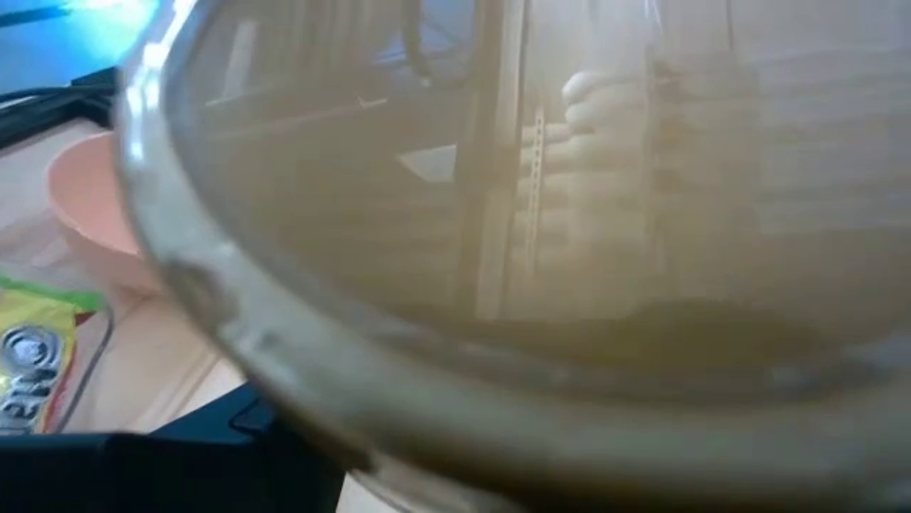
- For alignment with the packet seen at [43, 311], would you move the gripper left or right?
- left
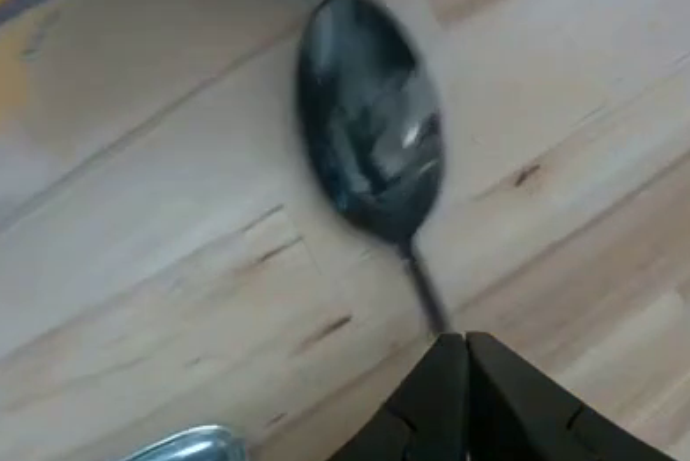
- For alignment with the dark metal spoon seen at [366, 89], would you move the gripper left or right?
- left
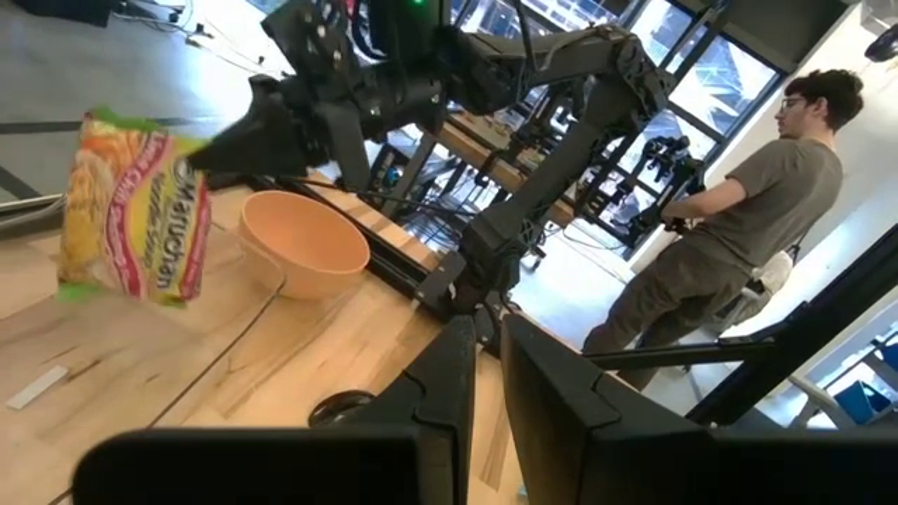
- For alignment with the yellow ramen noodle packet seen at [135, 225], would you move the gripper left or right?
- left
